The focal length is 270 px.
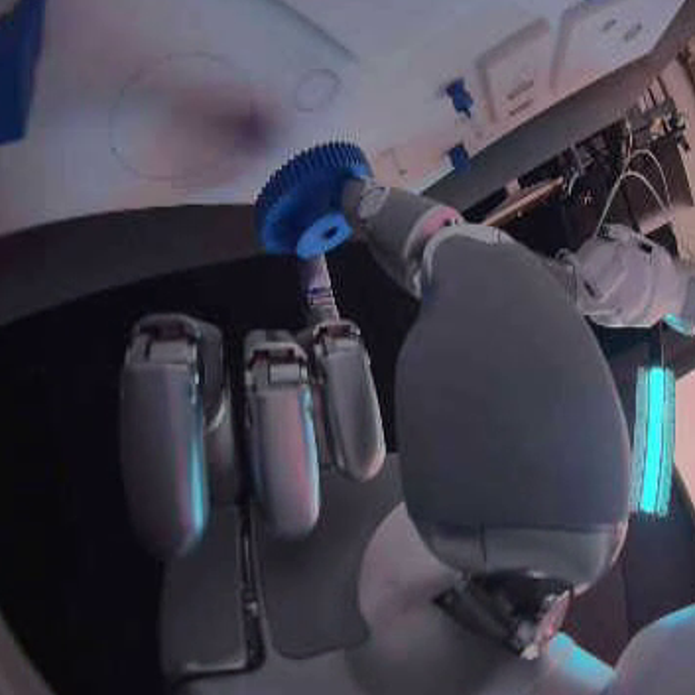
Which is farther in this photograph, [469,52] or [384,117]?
[384,117]

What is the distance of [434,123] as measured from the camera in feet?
0.561

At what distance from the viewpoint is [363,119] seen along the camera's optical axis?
0.139 m

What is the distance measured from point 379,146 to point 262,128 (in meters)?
0.100

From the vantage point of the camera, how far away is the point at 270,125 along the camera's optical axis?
113mm

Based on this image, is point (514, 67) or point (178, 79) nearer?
point (178, 79)

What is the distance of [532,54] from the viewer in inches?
3.88

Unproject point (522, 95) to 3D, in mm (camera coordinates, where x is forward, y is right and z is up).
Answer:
(146, 144, 169)

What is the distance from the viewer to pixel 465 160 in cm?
22.3

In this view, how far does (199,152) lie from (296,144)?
0.057 metres

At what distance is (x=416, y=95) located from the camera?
132 millimetres

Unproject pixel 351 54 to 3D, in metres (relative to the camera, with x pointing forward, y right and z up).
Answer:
(0.087, -0.002, 0.102)

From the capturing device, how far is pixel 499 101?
14.8 cm

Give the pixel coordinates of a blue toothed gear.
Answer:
[310, 199]

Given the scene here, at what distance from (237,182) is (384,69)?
101 mm

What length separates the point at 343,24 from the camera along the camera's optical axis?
68 mm

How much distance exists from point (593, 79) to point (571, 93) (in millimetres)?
36

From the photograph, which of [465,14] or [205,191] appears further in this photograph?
[205,191]
